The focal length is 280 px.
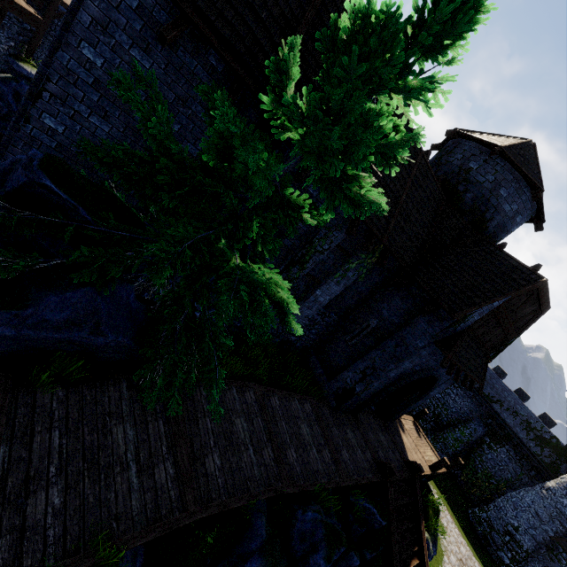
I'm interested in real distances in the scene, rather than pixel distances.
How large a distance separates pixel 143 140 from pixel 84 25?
1877 mm

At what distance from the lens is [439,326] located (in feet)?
33.4

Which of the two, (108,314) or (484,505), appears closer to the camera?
(108,314)

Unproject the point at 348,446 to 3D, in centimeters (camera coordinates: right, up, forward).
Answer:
(242, -607, 1053)

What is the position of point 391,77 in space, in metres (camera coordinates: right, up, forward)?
(1.52, 2.91, 4.01)

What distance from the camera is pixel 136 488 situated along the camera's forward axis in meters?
4.78

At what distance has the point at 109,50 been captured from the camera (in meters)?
5.09

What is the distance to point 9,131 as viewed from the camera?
5809 millimetres

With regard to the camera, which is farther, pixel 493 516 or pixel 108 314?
pixel 493 516

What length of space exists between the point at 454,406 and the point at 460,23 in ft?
126

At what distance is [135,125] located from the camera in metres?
5.92

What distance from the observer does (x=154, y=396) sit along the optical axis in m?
4.74

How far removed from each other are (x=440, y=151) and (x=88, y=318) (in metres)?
16.2

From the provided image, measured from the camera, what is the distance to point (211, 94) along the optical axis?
4.37m

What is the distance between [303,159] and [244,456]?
22.2ft

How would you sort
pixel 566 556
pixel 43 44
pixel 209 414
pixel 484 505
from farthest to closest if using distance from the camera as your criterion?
pixel 484 505
pixel 566 556
pixel 43 44
pixel 209 414

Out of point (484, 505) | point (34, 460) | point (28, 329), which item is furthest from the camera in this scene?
point (484, 505)

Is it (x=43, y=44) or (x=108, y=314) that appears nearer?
(x=108, y=314)

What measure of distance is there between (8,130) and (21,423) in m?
5.70

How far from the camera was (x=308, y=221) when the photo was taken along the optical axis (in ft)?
17.9

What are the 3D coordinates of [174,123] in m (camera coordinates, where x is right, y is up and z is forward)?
(-2.34, 3.45, 6.12)

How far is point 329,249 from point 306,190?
7.58ft

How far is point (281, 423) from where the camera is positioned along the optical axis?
864cm
